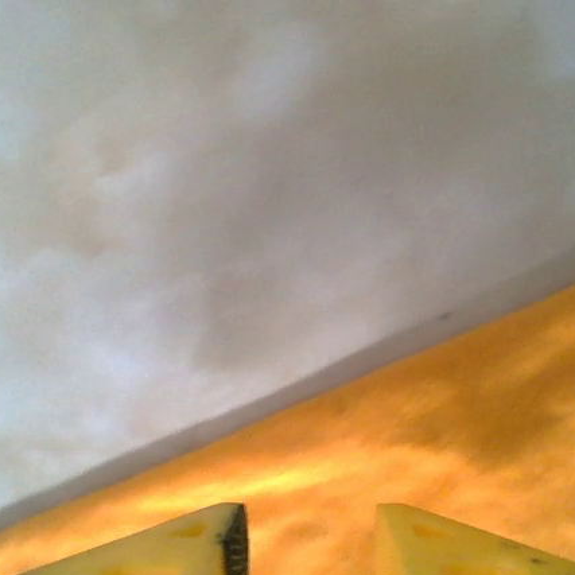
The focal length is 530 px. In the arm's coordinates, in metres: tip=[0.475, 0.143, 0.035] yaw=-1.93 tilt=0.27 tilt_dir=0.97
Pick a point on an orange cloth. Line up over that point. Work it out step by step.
Orange cloth: at (568, 427)
Where the gripper would land: (338, 453)
Gap right in the picture ≈ 0.044 m
Gap up in the picture ≈ 0.013 m
Picture right, in the arm's axes = (cos(yaw), sin(yaw)) = (cos(-1.93), sin(-1.93)) = (-0.352, -0.936)
Picture up, in the arm's axes = (-sin(yaw), cos(yaw)) = (0.936, -0.352)
Move = gap right · picture right + gap up · picture up = 0.044 · (-0.352, -0.936) + 0.013 · (0.936, -0.352) = (-0.003, -0.046) m
Target = tip + move = (0.475, 0.143) + (-0.003, -0.046) = (0.472, 0.097) m
Distance to move = √((-0.003)² + (-0.046)²) = 0.046 m
Lined up before the move (within 0.02 m)? 0.046 ≥ 0.02, so no
